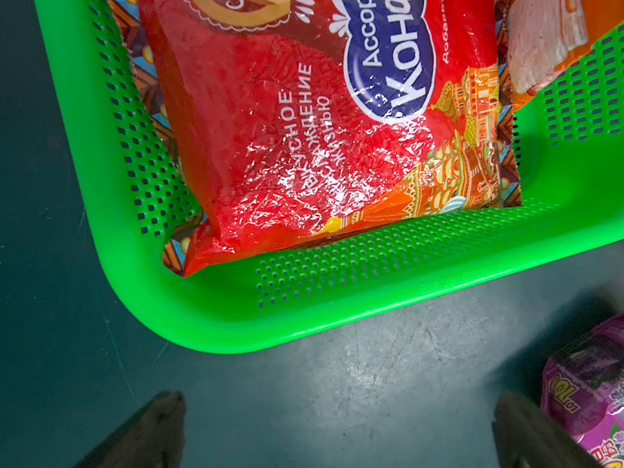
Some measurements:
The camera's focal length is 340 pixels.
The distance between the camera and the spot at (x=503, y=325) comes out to 317 mm.
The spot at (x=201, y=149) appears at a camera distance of 173 mm.
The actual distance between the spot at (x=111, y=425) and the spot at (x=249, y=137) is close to 242 mm.
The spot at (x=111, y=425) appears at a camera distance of 276 mm.
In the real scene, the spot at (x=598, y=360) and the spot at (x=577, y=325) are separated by 44 mm, point to point.
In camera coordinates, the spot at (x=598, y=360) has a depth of 291 mm.
